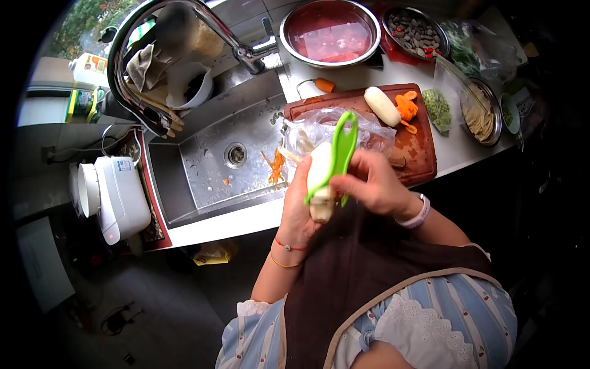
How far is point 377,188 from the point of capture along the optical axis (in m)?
0.213

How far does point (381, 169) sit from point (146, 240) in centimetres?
97.9

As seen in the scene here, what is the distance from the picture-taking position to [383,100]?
15.74 inches

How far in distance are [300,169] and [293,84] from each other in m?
0.328

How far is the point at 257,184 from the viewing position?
76.5cm

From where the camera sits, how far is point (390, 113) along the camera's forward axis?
1.324 ft

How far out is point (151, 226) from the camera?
0.624 metres

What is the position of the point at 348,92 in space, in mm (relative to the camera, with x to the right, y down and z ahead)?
(125, -242, 457)

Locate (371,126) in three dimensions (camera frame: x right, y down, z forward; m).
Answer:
(0.138, -0.113, 0.351)

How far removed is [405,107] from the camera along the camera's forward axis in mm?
409

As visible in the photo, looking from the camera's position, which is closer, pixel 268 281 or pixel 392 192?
pixel 392 192

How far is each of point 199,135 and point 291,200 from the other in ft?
2.276

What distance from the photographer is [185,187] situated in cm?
79.0

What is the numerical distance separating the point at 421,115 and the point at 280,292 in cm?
55.0

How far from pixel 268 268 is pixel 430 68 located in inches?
27.68

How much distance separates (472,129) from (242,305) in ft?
2.473

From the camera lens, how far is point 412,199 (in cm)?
22.3

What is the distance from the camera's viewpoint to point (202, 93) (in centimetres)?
43.1

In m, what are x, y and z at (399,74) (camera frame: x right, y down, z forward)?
(0.288, -0.322, 0.439)
